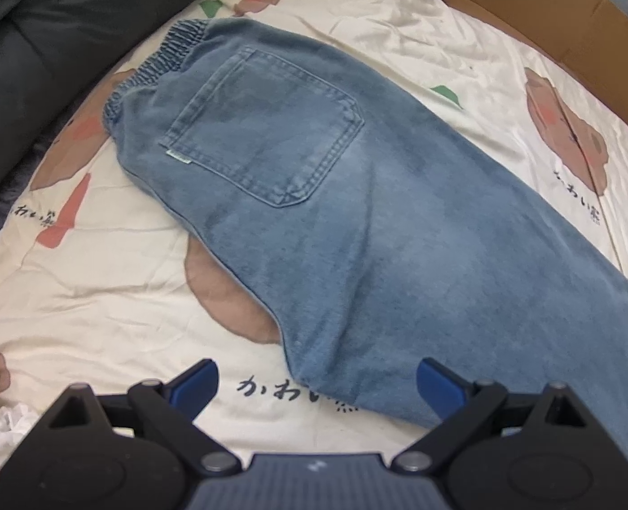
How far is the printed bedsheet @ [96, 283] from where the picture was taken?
about 26.7 cm
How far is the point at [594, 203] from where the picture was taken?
about 34.3 cm
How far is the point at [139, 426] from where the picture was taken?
about 8.0 cm
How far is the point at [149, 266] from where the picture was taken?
about 27.7 cm
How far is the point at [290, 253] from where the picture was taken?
about 27.2 cm
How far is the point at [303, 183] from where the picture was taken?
about 29.5 cm
